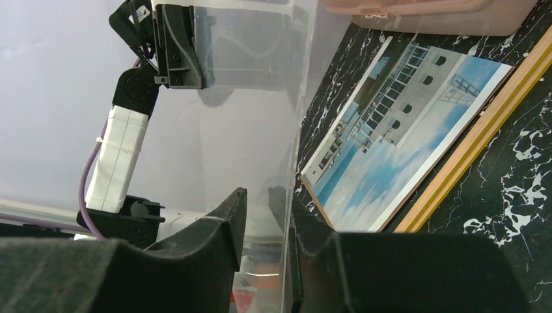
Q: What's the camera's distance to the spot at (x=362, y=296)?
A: 1.3 in
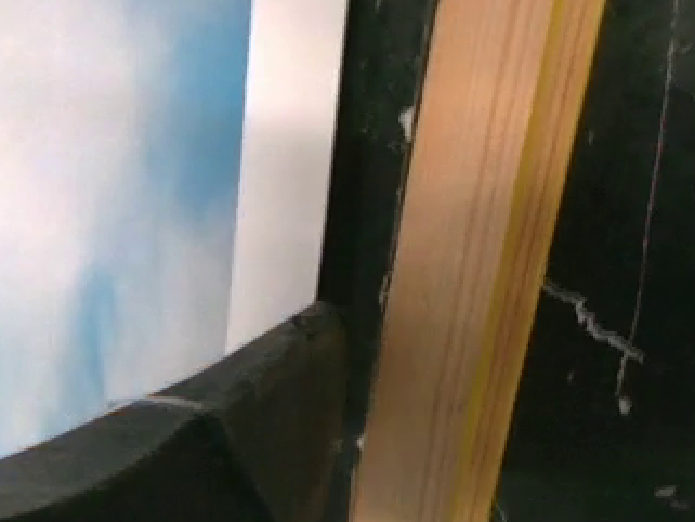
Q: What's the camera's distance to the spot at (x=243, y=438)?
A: 4.3 in
